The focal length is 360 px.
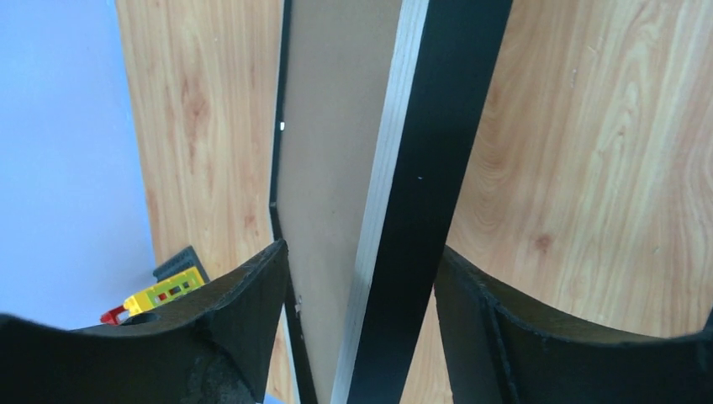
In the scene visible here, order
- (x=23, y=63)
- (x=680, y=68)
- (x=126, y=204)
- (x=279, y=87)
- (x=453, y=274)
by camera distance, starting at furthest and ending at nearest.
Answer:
(x=126, y=204) → (x=23, y=63) → (x=279, y=87) → (x=680, y=68) → (x=453, y=274)

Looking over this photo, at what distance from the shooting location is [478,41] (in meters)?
0.083

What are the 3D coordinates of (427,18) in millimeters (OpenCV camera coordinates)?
(14, -41, 79)

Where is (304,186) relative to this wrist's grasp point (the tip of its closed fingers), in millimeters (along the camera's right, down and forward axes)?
(-39, -31, 105)

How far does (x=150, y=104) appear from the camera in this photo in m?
0.527

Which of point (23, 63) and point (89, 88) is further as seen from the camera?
point (89, 88)

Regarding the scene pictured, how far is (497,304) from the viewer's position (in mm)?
85

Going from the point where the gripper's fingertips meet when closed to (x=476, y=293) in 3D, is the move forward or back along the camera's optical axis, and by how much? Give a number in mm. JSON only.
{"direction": "back", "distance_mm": 55}

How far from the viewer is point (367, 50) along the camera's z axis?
0.466 ft

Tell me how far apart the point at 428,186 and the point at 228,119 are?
41.6 centimetres

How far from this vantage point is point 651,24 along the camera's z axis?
236mm

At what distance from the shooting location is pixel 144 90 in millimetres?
524

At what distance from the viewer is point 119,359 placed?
1.84 inches

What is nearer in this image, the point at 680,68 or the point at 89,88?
the point at 680,68

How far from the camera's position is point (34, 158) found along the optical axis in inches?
18.43

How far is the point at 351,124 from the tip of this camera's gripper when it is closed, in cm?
5.2

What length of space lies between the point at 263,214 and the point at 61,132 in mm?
304

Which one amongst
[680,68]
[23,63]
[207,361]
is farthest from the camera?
[23,63]

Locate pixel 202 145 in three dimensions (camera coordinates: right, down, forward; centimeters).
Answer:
(-21.8, -8.2, 49.1)

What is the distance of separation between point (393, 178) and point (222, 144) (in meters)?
0.429

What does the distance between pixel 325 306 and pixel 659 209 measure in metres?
0.250

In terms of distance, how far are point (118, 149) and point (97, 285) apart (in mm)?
217

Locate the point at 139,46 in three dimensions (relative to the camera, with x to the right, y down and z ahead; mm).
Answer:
(-314, -223, 503)

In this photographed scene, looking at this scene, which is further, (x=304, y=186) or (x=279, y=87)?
(x=279, y=87)

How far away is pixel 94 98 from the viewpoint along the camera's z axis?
513 millimetres

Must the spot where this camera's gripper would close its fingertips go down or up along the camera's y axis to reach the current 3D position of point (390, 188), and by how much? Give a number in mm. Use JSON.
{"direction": "up", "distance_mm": 22}

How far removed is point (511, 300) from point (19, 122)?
0.602 meters
